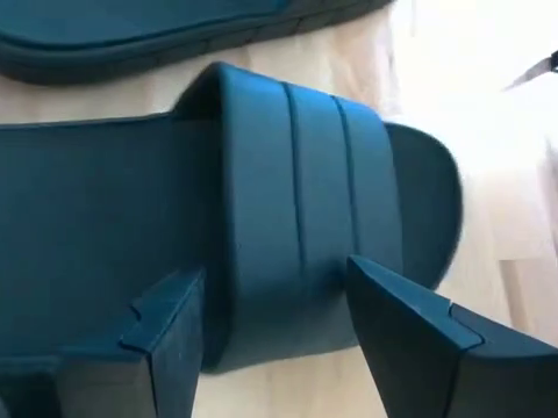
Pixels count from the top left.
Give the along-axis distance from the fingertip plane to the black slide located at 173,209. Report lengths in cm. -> Along the gripper's pointing direction, the black slide located at 173,209 lies ahead of the fingertips by 3.5 cm.
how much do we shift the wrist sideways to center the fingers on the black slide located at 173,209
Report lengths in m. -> Seen from the wrist camera, the black slide located at 173,209 is offset from the fingertips by 0.039 m to the left.
